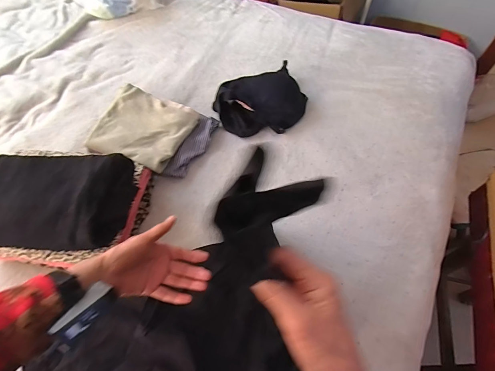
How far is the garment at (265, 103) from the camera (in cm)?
67.5
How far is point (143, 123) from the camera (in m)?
0.594
